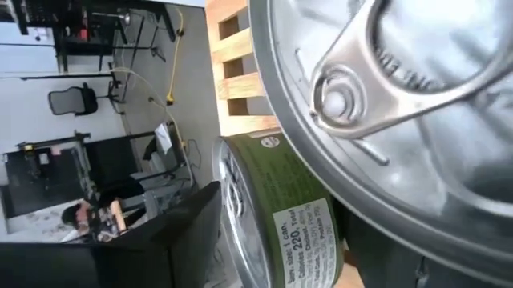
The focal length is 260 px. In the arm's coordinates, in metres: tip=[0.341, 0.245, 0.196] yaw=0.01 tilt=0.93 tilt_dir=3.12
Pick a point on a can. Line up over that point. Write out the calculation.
Can: pixel (294, 226)
Going straight down, the gripper lands at: (331, 172)
Error right in the image ≈ 0.014 m, ignoring height (the point only appears left of the landing spot because of the viewpoint)
Error up in the image ≈ -0.007 m
Image right, in the arm's axes = (cos(yaw), sin(yaw)) = (cos(0.01), sin(0.01)) = (1.000, 0.010)
Image up, in the arm's axes = (-sin(yaw), cos(yaw)) = (-0.010, 1.000)
Move = error right × image right + error up × image up = 0.014 × (1.000, 0.010) + (-0.007) × (-0.010, 1.000) = (0.014, -0.007) m
Goal = tip + move = (0.341, 0.245) + (0.014, -0.007) = (0.355, 0.238) m
Length of the move = √(0.014² + (-0.007)²) = 0.016 m
Already lined up (within 0.02 m)? 0.016 < 0.02, so yes
